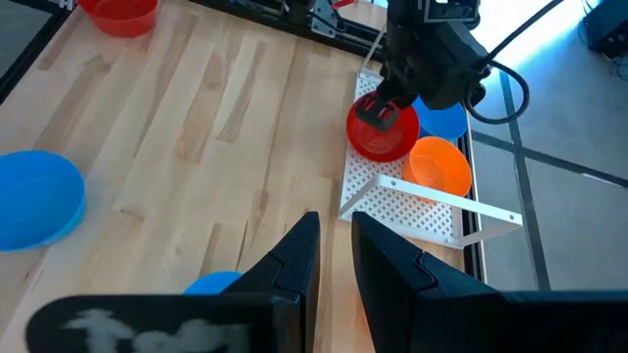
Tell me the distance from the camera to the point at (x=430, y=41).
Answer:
33.6 cm
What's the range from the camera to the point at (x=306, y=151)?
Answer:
53.5 cm
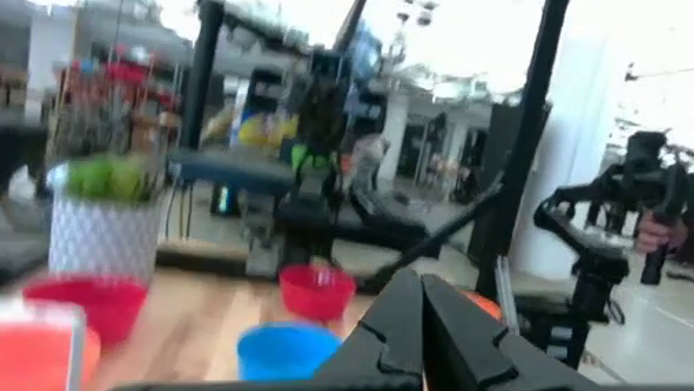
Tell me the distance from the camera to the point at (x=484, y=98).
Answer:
401.1 cm
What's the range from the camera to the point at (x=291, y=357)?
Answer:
42.3 cm
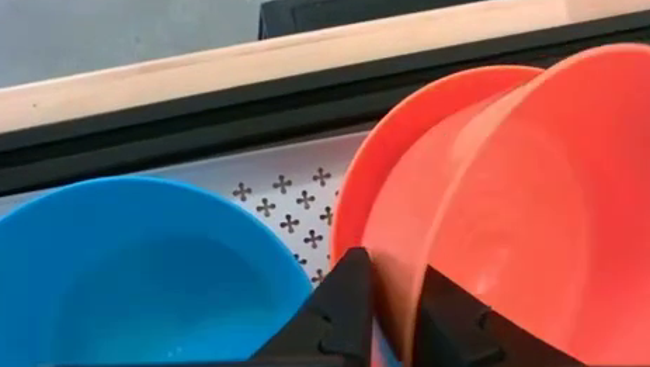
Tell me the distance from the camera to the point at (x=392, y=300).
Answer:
8.9 cm
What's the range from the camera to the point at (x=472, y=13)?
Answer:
19.2 cm
